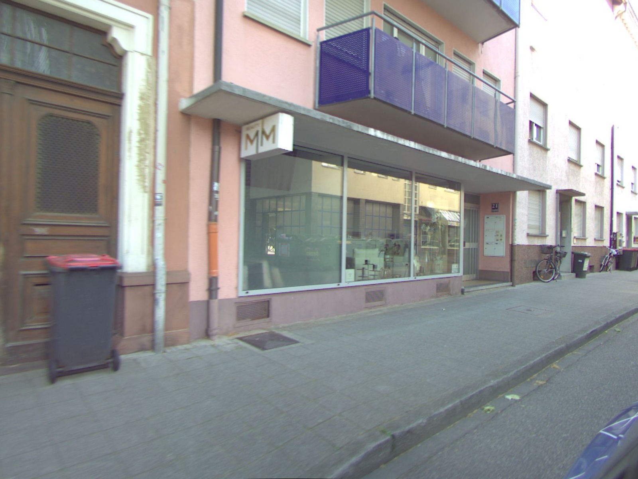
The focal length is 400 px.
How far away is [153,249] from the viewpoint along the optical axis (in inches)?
174

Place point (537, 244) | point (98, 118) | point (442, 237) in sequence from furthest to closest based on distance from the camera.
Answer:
point (537, 244), point (442, 237), point (98, 118)

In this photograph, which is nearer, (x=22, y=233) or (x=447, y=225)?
(x=22, y=233)

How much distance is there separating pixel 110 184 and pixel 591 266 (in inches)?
733

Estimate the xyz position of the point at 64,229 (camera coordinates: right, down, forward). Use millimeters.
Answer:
(-2652, -100, 3965)

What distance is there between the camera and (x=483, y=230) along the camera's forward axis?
12.1 metres

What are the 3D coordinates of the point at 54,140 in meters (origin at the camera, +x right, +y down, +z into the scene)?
(-2.73, -0.98, 3.91)

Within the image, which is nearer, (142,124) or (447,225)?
(142,124)

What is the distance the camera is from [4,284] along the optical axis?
11.9 ft

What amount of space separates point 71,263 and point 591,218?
62.3 feet

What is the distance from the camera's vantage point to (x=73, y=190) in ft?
13.3

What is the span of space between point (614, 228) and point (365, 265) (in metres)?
17.4

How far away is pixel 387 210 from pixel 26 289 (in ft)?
32.8

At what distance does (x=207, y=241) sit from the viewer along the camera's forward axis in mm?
4900

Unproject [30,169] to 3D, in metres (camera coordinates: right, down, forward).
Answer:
(-2.88, -0.67, 3.77)

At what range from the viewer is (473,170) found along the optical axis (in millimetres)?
8503

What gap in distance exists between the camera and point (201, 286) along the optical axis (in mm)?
4827

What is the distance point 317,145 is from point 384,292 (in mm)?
2938

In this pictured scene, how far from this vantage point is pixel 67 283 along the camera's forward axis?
3287 millimetres

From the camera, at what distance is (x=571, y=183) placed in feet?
49.1

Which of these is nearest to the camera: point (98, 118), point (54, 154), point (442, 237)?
point (54, 154)

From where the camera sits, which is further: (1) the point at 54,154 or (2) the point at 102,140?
(2) the point at 102,140

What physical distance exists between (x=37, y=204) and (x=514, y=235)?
11259 mm
